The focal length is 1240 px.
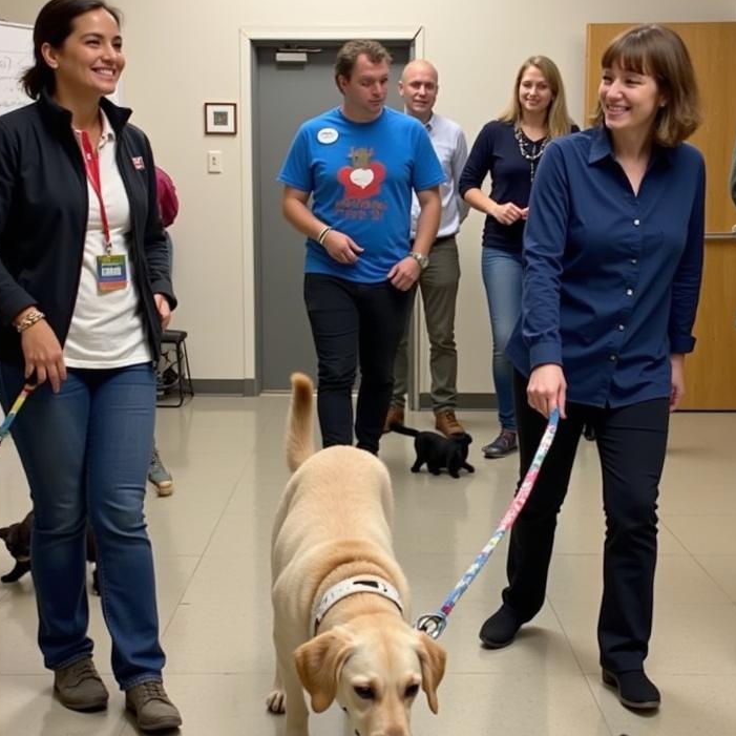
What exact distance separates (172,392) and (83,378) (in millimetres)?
4603

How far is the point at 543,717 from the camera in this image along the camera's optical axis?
9.33ft

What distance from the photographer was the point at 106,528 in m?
2.74

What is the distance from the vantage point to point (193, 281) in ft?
23.8

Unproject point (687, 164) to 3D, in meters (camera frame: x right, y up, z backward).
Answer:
(0.74, 0.47, -2.87)

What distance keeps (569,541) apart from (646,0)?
3.80 metres

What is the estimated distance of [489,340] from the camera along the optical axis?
7121 mm

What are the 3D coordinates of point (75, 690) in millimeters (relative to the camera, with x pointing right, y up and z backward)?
(-682, -751, -2887)

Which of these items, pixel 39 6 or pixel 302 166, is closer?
pixel 302 166

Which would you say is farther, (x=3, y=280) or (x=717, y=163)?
(x=717, y=163)

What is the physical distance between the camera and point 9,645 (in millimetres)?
3316

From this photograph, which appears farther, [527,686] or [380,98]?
[380,98]

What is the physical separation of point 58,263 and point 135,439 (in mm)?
416

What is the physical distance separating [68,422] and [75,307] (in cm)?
25

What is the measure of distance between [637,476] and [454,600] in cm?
81

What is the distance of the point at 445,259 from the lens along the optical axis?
6.17 meters

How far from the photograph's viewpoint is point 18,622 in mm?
3491

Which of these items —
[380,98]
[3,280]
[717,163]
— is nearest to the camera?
[3,280]

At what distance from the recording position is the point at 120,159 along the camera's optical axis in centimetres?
278

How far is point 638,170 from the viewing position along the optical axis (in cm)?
287

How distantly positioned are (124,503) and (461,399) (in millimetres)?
4552

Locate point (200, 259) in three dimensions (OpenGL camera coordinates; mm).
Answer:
(-972, 625, -7230)

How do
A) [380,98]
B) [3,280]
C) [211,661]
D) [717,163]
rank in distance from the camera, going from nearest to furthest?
[3,280], [211,661], [380,98], [717,163]
